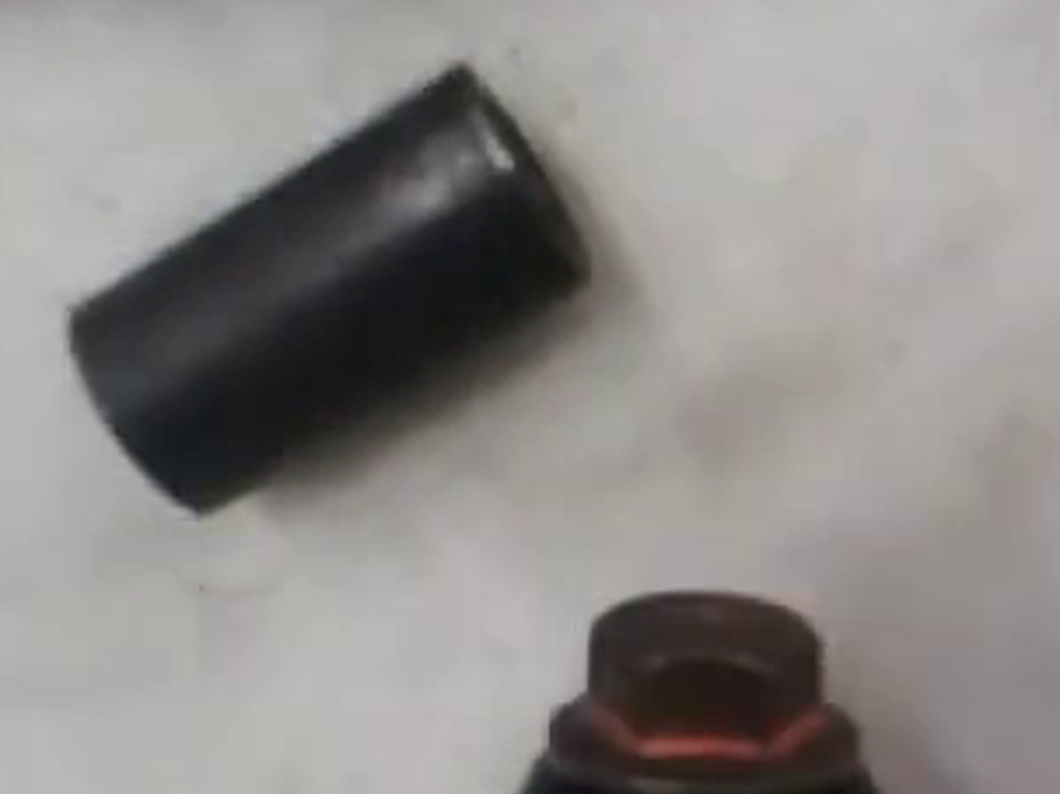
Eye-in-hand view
In the real world, how wide is the spare sleeve?
-> 18 millimetres
Estimate the real-world distance between the bolt seen at (x=708, y=683) and the spare sleeve seen at (x=327, y=288).
A) 91 millimetres B) 44 millimetres C) 191 millimetres D) 400 millimetres
-> B
What size is the spare sleeve along its longest edge?
A) 37 millimetres B) 68 millimetres
-> A
From the camera, how far is the bolt?
A) 440 millimetres B) 52 millimetres C) 106 millimetres D) 216 millimetres
-> C
What's the camera's distance to the spare sleeve?
A) 127 millimetres B) 187 millimetres
-> A
